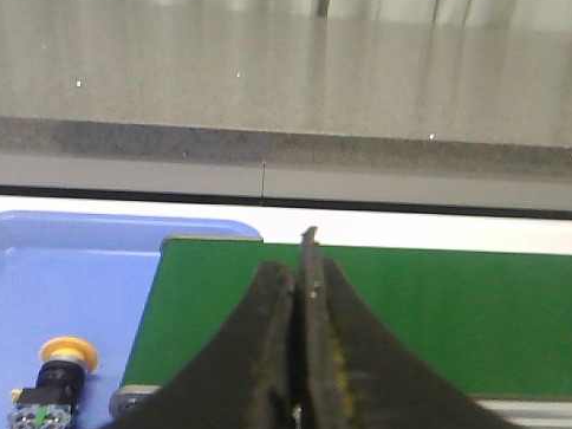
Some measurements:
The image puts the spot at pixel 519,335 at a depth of 15.4 inches.
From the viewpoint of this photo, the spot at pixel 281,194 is 25.2 inches away.
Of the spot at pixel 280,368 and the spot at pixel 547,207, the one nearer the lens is the spot at pixel 280,368.
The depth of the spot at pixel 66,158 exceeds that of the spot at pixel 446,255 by 5.9 inches.
